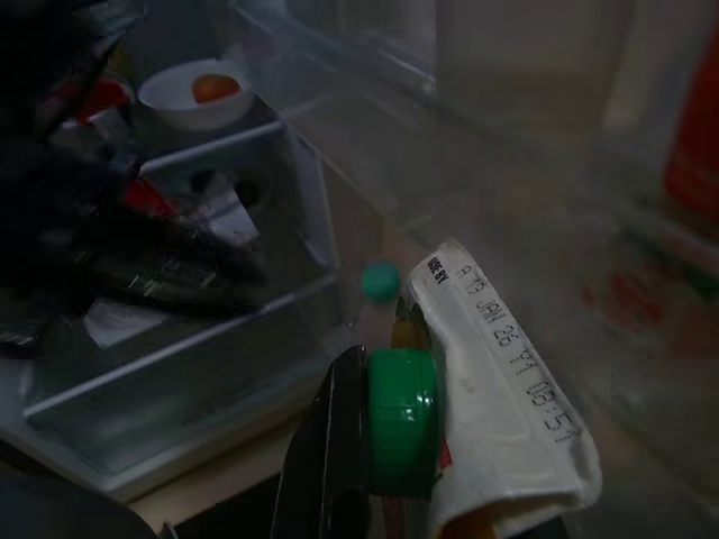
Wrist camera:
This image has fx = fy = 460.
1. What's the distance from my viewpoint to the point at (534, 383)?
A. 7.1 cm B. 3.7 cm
A
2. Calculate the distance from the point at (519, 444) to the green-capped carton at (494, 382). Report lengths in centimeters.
1.1 cm
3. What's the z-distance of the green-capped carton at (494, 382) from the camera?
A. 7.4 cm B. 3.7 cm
A
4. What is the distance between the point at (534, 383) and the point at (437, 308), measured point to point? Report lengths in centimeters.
2.5 cm
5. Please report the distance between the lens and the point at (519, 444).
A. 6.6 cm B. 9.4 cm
A
